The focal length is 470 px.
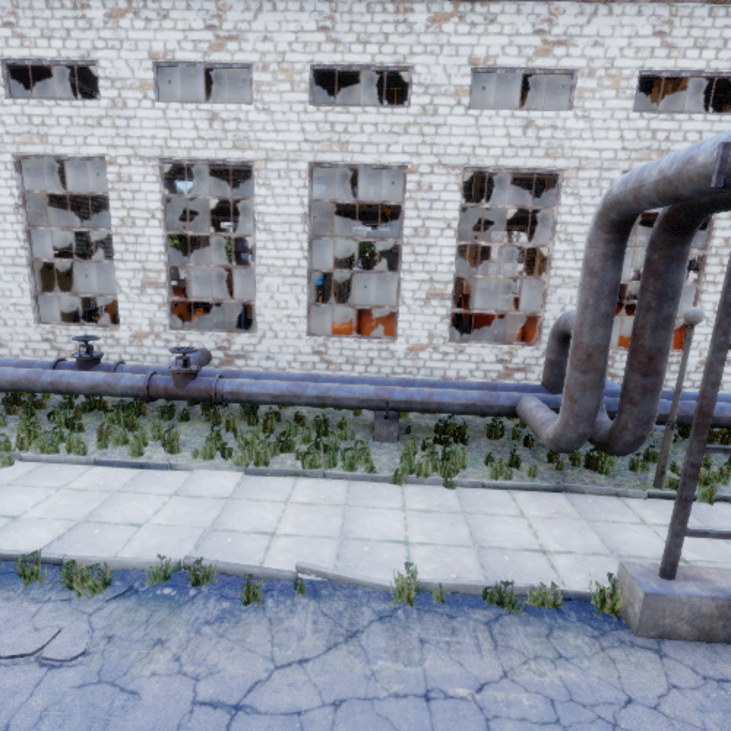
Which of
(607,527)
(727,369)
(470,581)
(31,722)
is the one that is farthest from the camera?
(727,369)

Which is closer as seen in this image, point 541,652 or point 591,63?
point 541,652

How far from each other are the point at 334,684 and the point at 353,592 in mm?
1355

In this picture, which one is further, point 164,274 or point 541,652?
point 164,274

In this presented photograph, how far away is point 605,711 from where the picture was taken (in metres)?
4.23

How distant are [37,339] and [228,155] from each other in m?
8.77

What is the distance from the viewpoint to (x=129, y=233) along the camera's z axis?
14.6 meters

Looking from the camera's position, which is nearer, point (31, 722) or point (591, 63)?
point (31, 722)

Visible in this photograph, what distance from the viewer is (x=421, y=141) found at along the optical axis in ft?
45.4

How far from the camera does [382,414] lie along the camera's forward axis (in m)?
11.4

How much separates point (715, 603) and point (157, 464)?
8715 millimetres

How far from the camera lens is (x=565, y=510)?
8034 mm

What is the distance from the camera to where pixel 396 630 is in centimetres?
508

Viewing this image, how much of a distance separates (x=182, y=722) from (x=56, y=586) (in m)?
2.69

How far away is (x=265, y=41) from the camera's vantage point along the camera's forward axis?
13.5m

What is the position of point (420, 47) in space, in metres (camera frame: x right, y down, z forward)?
(1.49, -8.68, 13.39)

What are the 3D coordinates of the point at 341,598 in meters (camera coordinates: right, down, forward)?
(-0.30, 2.86, 5.56)

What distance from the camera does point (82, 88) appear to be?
1902cm

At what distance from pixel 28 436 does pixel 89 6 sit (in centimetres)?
1212

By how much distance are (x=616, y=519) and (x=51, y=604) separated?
8.27 m

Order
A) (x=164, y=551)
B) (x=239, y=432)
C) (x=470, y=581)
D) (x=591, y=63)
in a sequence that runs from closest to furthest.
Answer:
(x=470, y=581)
(x=164, y=551)
(x=239, y=432)
(x=591, y=63)

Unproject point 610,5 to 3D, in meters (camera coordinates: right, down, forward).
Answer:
(6.46, -9.47, 13.06)

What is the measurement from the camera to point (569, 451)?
8311 millimetres
